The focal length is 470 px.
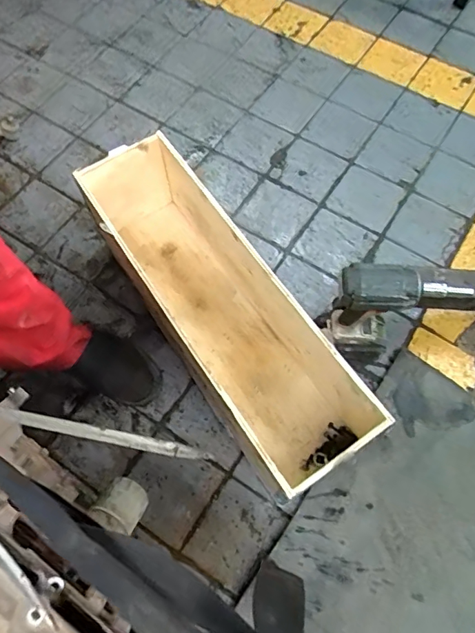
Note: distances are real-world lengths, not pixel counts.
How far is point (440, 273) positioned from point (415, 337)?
150mm

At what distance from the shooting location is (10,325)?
72.7 centimetres

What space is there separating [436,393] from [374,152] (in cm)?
60.1

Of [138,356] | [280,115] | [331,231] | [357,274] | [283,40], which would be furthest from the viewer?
[283,40]

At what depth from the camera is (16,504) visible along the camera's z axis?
0.378 m

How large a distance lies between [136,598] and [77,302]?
74.0cm

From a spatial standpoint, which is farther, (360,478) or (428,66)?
(428,66)

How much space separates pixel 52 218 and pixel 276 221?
1.720 feet

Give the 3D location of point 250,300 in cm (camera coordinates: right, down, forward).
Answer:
(2.6, -3.2, 95.0)

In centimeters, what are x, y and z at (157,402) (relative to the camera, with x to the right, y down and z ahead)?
(-15.4, 16.5, 91.3)

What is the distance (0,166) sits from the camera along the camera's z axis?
116.7 cm

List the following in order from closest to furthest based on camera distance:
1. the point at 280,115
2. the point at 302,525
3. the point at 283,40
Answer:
1. the point at 302,525
2. the point at 280,115
3. the point at 283,40

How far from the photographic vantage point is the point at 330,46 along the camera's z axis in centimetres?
141.4

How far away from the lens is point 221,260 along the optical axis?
98.3 cm

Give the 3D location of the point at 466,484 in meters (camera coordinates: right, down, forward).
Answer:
(0.404, 0.297, 0.848)

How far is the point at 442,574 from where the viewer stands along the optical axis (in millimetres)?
785

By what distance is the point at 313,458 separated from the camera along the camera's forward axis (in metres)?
0.821

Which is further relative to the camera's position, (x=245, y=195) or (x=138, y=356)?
(x=245, y=195)

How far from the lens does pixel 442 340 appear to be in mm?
964

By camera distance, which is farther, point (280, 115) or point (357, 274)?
point (280, 115)

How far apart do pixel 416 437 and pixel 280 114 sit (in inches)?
33.69

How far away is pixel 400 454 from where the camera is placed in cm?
86.3

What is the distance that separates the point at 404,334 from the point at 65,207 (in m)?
0.813
